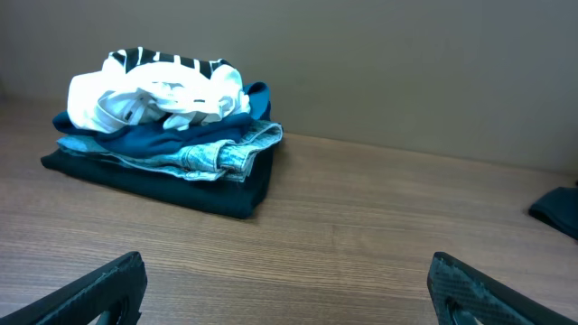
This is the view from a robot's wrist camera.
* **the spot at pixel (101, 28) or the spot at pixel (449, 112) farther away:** the spot at pixel (449, 112)
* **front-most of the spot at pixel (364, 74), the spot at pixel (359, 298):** the spot at pixel (359, 298)
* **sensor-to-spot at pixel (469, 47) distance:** 54 centimetres
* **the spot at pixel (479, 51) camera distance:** 54 centimetres
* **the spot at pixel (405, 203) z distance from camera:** 46 centimetres
